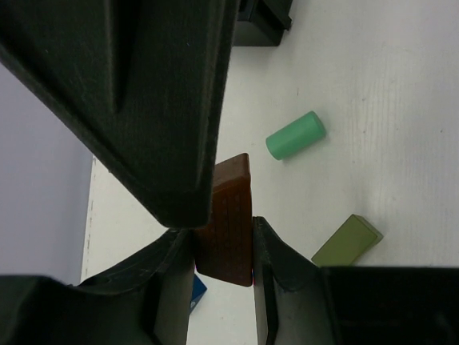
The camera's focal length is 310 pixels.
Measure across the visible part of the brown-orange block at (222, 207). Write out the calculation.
Actual size ≈ 5.5 cm
Endpoints: (222, 162), (222, 280)
Size in the image = 280 − 162 = 118 px
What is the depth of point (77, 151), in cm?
62.6
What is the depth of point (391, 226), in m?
0.289
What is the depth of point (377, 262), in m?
0.292
